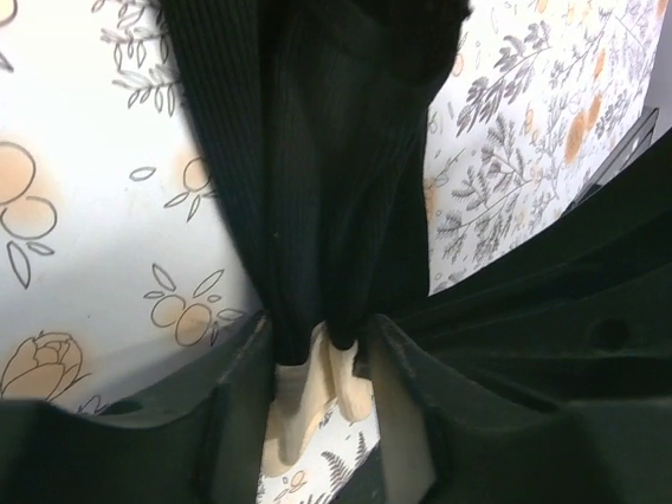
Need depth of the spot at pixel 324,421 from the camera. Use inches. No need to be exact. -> Roughly 8 in.
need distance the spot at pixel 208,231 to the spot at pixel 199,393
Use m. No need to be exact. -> Roughly 0.05 m.
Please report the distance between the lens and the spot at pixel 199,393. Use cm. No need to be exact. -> Roughly 8 cm.
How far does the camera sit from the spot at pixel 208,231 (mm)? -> Roughly 124 mm.
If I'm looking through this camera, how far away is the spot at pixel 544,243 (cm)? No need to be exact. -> Roughly 14 cm.
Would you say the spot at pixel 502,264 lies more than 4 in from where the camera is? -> Yes.
